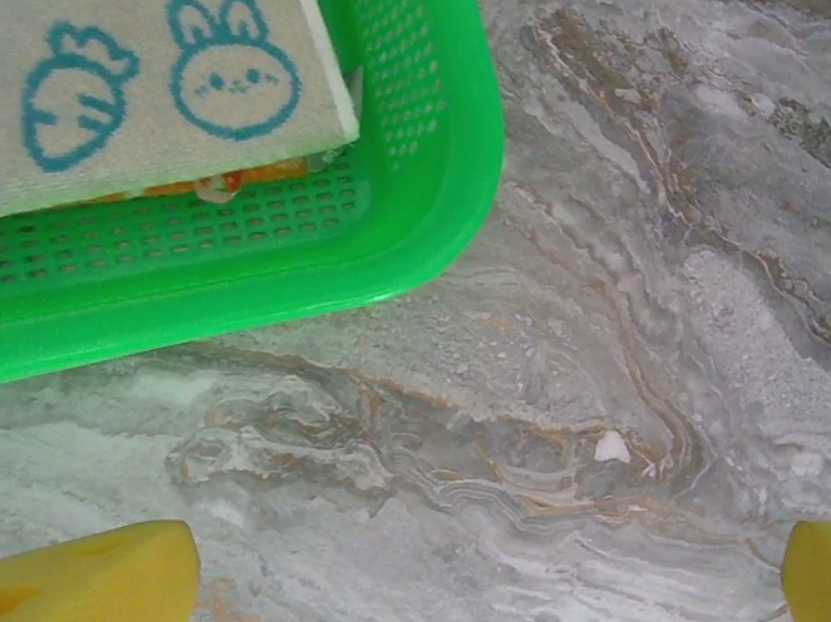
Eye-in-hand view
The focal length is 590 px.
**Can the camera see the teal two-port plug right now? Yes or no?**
No

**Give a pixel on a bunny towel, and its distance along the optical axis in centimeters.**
<161, 82>, 23 centimeters

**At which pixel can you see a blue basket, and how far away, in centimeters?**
No blue basket visible

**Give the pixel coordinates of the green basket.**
<429, 261>

